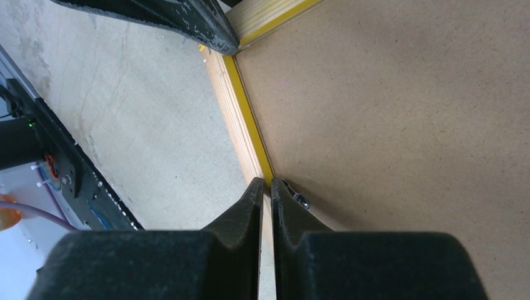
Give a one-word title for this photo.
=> Gripping
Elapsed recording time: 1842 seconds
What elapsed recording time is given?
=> 1842 seconds
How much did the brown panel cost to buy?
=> The photo can't show what the panel cost.
If you want to line up with the backing board at column 387, row 125, is it a left or a right move? Reply in plain English.
=> That's right.
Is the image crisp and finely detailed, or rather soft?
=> It looks rather soft, with little fine detail.
